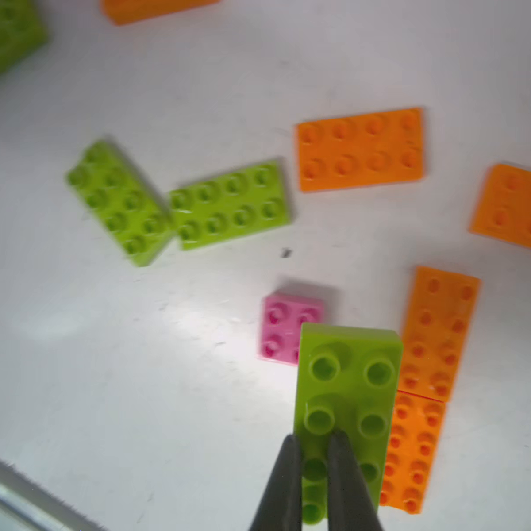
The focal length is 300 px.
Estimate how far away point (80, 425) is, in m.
0.195
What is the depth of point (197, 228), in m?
0.160
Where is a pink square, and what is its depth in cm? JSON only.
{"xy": [288, 310], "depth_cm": 15.2}
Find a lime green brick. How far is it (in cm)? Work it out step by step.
Position in the image: (235, 205)
Edges: (174, 220), (284, 191)
Span in the image = √((284 - 174)² + (220 - 191)²) = 114 px
Actual span ≈ 6.1 cm
Depth = focal length · actual span / span in the image = 300 · 6.1 / 114 = 16.1 cm
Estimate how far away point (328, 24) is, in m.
0.149
